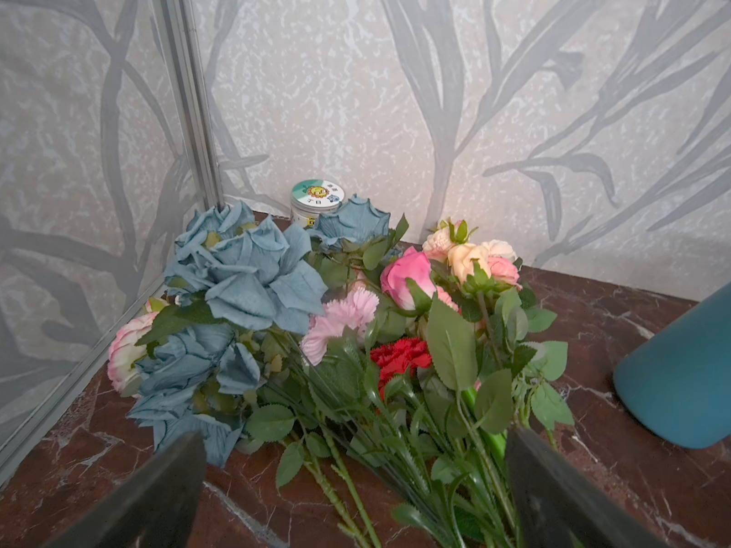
Question: If the gripper must move toward the pink flowers located at x=468, y=256, should it shift left or right in this view?
Answer: Right

Question: Reading the image line by line, starting at the top like a page of text, which of the pink flowers located at x=468, y=256 or the red bloom located at x=400, y=355 comes later?
Answer: The red bloom

